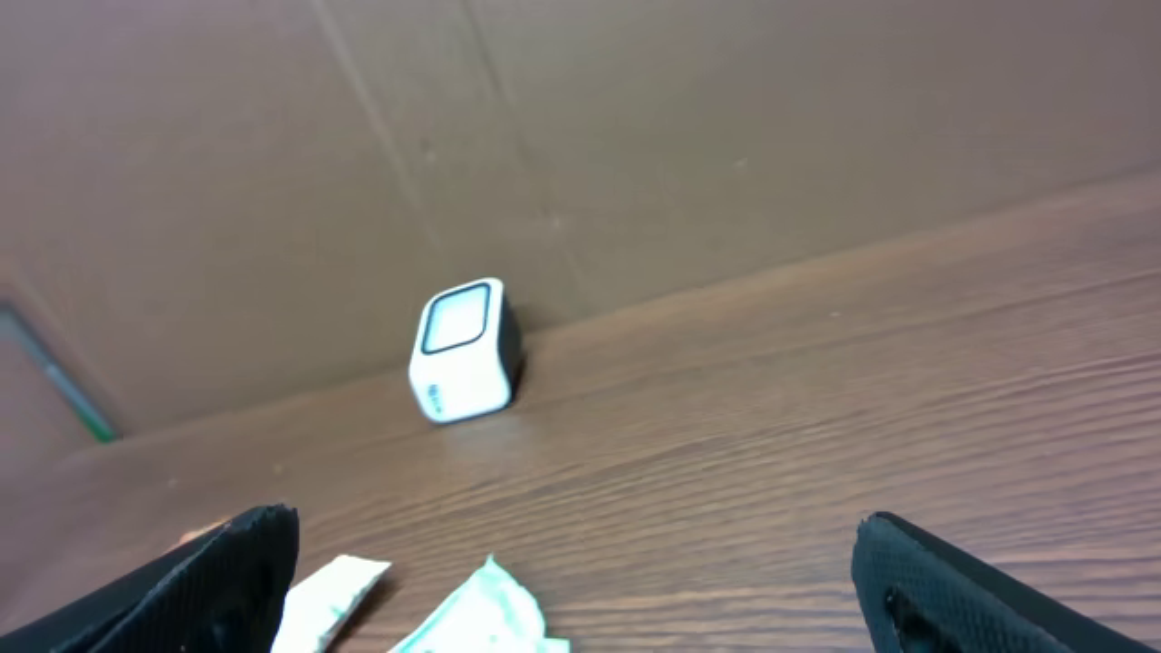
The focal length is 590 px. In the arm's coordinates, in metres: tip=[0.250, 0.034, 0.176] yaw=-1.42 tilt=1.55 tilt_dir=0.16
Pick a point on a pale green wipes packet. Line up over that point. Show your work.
Pale green wipes packet: pixel (485, 619)
Going straight down, the gripper lands: below the picture
Gap right in the picture ≈ -0.110 m
Gap up in the picture ≈ 0.133 m
Picture right, in the arm's axes = (cos(yaw), sin(yaw)) = (cos(-1.42), sin(-1.42)) = (0.150, -0.989)
Picture up, in the arm's axes = (-sin(yaw), cos(yaw)) = (0.989, 0.150)
Move = gap right × picture right + gap up × picture up = -0.110 × (0.150, -0.989) + 0.133 × (0.989, 0.150) = (0.115, 0.129) m
Target = tip + move = (0.250, 0.034) + (0.115, 0.129) = (0.365, 0.163) m
Length of the move = √(0.115² + 0.129²) = 0.173 m
Lined up before moving (within 0.02 m)? 0.173 ≥ 0.02, so no
